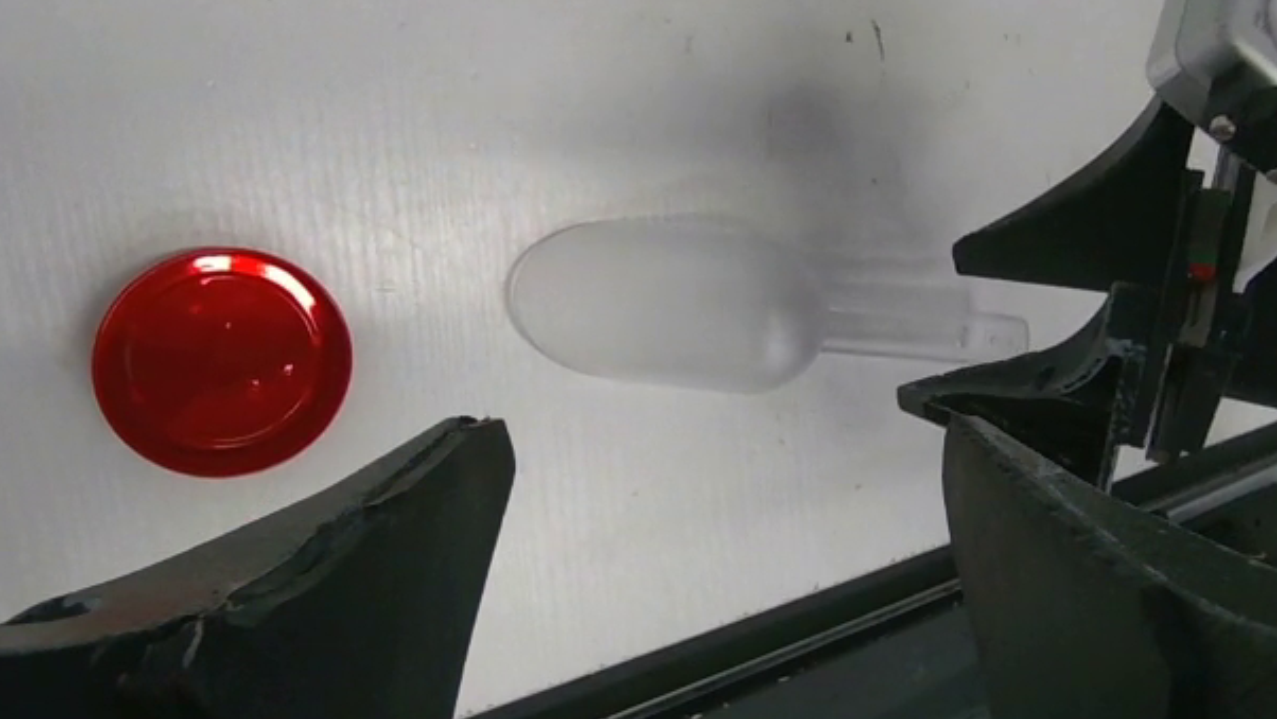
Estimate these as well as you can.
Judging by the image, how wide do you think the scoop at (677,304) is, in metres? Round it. Just about 0.06 metres.
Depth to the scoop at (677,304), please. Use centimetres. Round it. The scoop at (677,304) sits about 34 centimetres away.
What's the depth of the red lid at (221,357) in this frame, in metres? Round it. Its depth is about 0.25 metres.
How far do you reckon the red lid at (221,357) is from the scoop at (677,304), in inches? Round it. It's about 6 inches.
